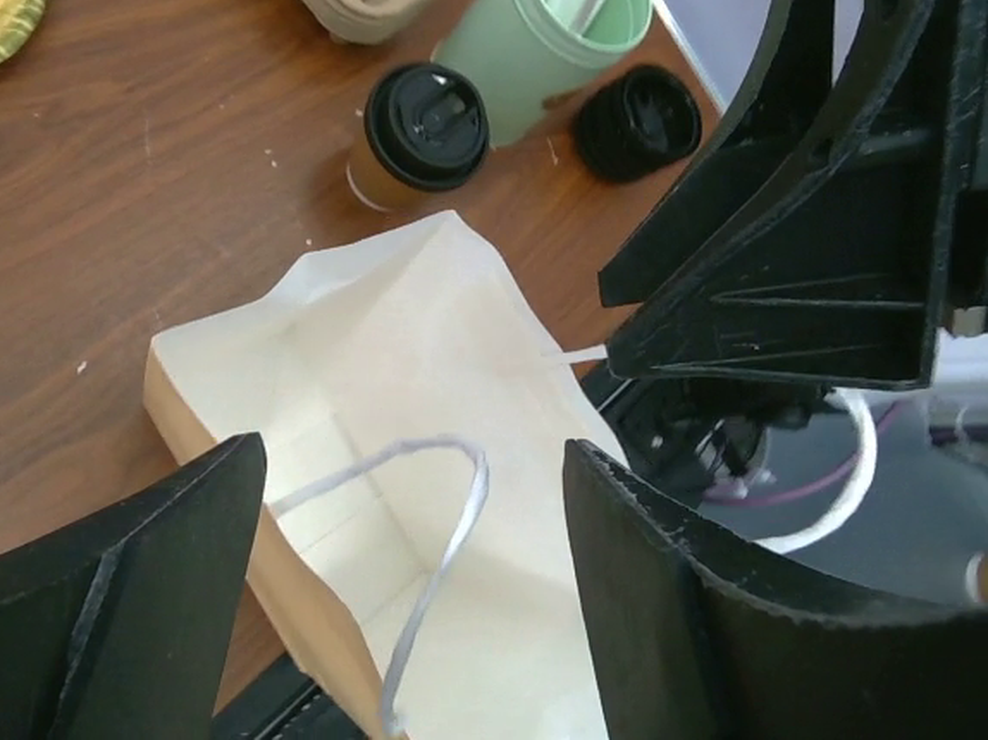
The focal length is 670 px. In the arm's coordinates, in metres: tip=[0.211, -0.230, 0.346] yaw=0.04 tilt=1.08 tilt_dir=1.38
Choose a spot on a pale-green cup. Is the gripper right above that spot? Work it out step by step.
Pale-green cup: pixel (527, 61)
Going straight down, the gripper lands at: (234, 456)
Gap right in the picture ≈ 0.168 m
Gap up in the picture ≈ 0.271 m
Picture right, in the arm's axes = (cos(yaw), sin(yaw)) = (cos(0.04), sin(0.04)) = (0.999, 0.040)
Picture up, in the arm's axes = (-sin(yaw), cos(yaw)) = (-0.040, 0.999)
Move = gap right × picture right + gap up × picture up = 0.168 × (0.999, 0.040) + 0.271 × (-0.040, 0.999) = (0.157, 0.277) m
Target = tip + move = (0.211, -0.230) + (0.157, 0.277) = (0.368, 0.047) m
Length of the move = √(0.157² + 0.277²) = 0.318 m
Lined up (within 0.02 m)? 0.318 ≥ 0.02, so no
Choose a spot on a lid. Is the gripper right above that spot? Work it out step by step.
Lid: pixel (424, 112)
Going straight down, the gripper lands at: (234, 456)
Gap right in the picture ≈ 0.095 m
Gap up in the picture ≈ 0.220 m
Picture right, in the arm's axes = (cos(yaw), sin(yaw)) = (cos(0.04), sin(0.04)) = (0.999, 0.040)
Picture up, in the arm's axes = (-sin(yaw), cos(yaw)) = (-0.040, 0.999)
Move = gap right × picture right + gap up × picture up = 0.095 × (0.999, 0.040) + 0.220 × (-0.040, 0.999) = (0.086, 0.224) m
Target = tip + move = (0.211, -0.230) + (0.086, 0.224) = (0.297, -0.006) m
Length of the move = √(0.086² + 0.224²) = 0.240 m
Lined up (within 0.02 m)? 0.240 ≥ 0.02, so no
